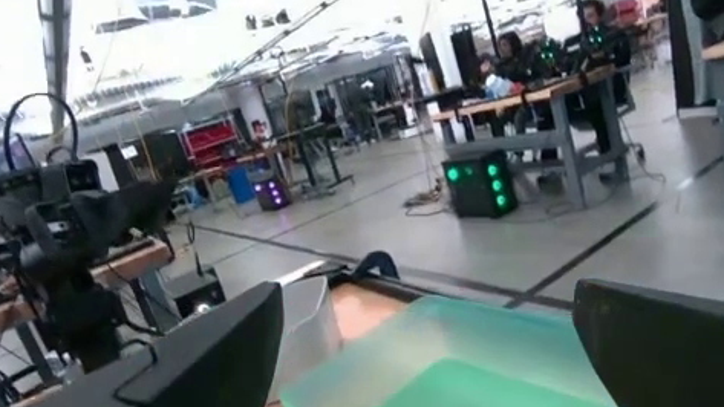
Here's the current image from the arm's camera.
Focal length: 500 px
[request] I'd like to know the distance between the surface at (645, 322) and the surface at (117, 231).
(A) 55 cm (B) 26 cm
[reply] (A) 55 cm
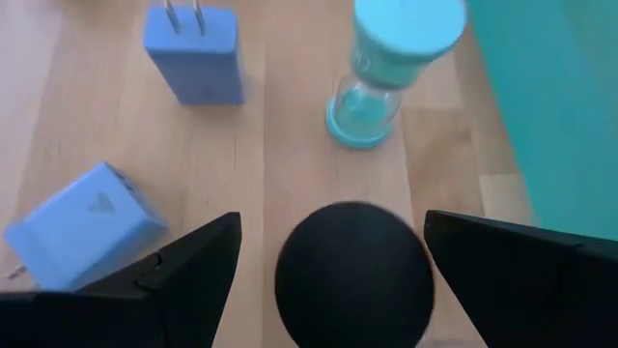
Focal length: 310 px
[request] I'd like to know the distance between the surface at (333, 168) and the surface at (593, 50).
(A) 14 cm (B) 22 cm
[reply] (A) 14 cm
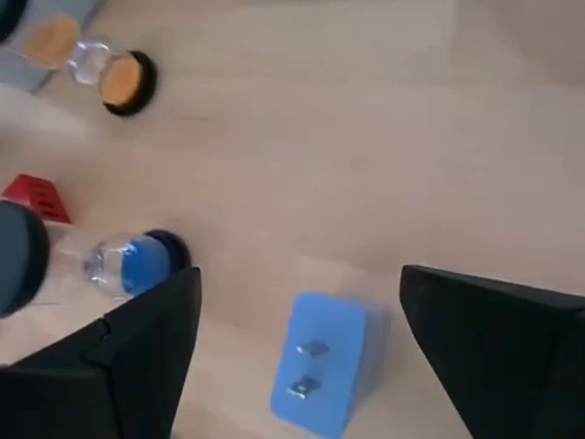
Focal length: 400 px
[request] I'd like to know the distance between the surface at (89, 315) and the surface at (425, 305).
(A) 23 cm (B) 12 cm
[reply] (A) 23 cm
